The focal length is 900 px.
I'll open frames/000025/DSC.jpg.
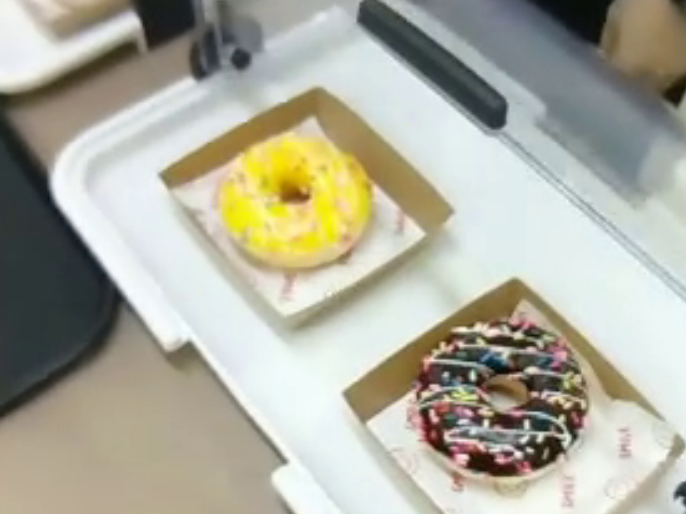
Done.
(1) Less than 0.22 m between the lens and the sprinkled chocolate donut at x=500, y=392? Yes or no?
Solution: no
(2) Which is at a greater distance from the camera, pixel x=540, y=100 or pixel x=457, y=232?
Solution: pixel x=457, y=232
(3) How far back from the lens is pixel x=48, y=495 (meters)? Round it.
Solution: 0.47 m
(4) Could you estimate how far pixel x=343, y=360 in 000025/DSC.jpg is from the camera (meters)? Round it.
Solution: 0.52 m
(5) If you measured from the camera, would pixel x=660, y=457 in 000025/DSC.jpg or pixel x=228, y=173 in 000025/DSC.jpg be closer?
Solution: pixel x=660, y=457 in 000025/DSC.jpg
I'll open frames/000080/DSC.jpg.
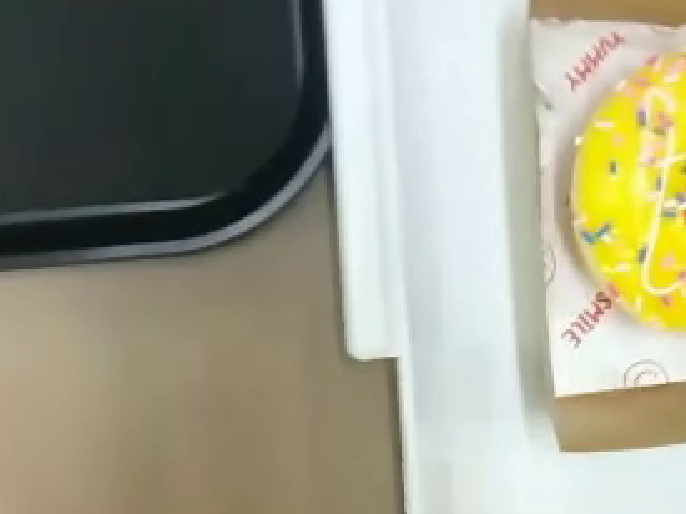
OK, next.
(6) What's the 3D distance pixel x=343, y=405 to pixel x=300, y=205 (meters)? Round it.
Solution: 0.07 m
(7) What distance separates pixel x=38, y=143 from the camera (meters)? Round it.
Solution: 0.27 m
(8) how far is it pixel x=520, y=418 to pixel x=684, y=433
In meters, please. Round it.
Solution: 0.06 m
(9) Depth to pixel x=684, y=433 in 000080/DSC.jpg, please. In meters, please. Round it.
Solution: 0.27 m
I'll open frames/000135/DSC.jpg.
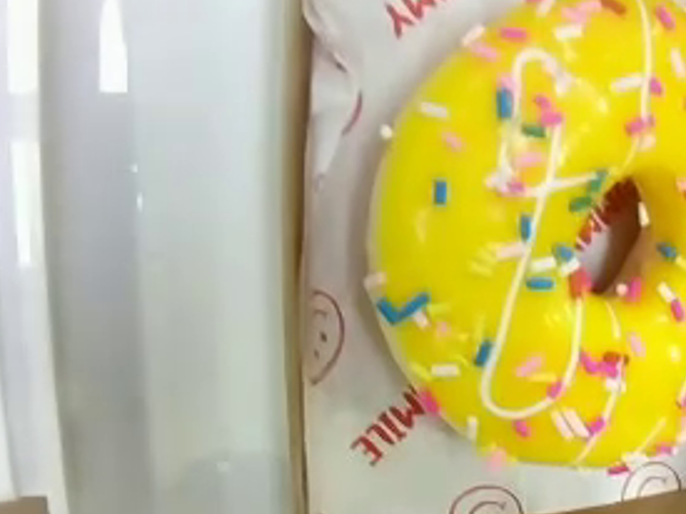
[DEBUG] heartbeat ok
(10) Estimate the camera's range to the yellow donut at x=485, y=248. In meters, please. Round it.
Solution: 0.14 m
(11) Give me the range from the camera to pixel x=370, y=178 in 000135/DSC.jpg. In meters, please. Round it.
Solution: 0.17 m
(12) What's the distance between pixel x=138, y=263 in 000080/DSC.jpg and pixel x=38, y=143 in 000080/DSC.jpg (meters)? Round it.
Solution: 0.05 m
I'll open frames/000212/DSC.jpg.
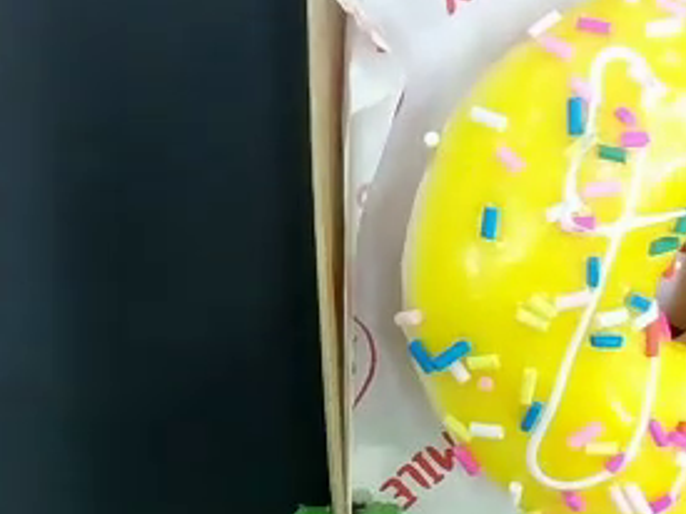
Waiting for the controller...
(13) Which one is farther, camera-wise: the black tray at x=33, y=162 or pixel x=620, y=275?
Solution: the black tray at x=33, y=162
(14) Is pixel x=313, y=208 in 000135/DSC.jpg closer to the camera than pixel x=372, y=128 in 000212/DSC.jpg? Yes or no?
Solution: no
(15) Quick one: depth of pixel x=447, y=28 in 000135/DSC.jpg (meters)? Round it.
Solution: 0.17 m
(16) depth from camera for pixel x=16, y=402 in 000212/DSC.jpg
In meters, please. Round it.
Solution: 0.15 m
